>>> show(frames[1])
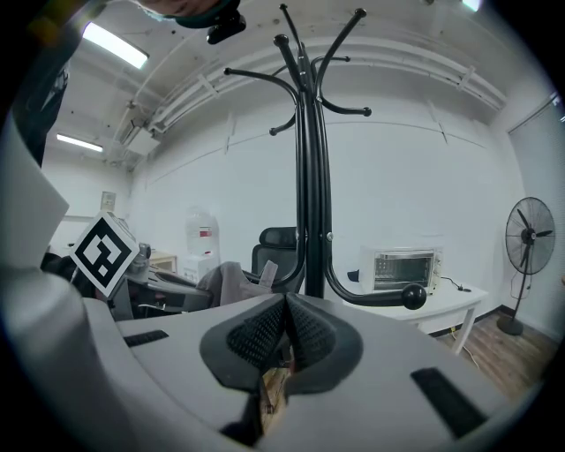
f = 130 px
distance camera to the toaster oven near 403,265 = 20.6 inches.
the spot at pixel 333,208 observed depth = 42.6 inches.
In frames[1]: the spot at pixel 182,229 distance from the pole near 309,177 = 82.8 inches.
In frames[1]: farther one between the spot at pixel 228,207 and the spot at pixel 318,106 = The spot at pixel 228,207.
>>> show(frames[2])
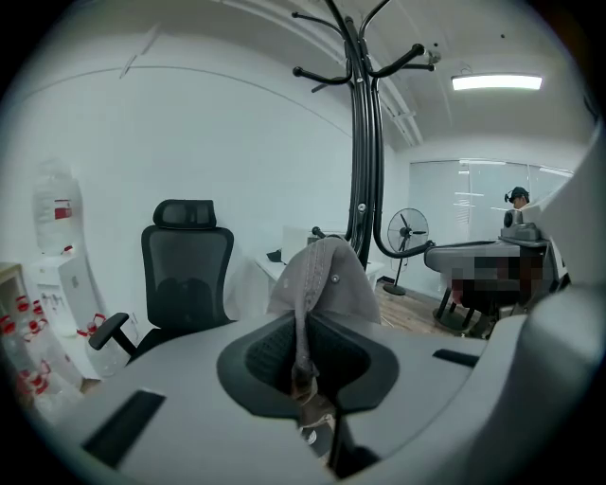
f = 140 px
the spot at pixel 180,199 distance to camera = 28.5 inches.
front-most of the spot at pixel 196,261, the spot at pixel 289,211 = The spot at pixel 196,261.
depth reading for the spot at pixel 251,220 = 40.6 inches.
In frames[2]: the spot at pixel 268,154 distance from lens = 39.8 inches.
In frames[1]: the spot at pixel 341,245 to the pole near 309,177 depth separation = 34.0 inches.
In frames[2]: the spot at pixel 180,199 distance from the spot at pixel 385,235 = 110.0 inches.
